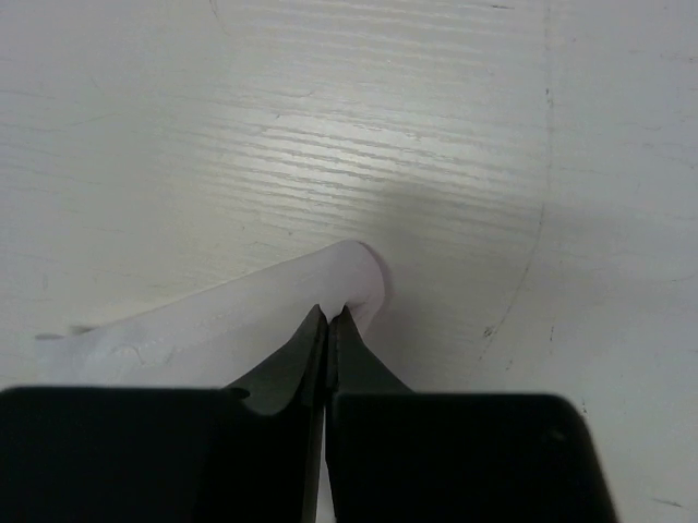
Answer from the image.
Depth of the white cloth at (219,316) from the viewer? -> Somewhere near 16.8 cm.
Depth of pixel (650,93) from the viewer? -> Somewhere near 14.2 cm.
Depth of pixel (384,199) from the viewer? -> Somewhere near 15.6 cm.
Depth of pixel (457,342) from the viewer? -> Somewhere near 16.1 cm.
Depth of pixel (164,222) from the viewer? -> Somewhere near 16.5 cm.
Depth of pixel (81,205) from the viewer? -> Somewhere near 16.8 cm.
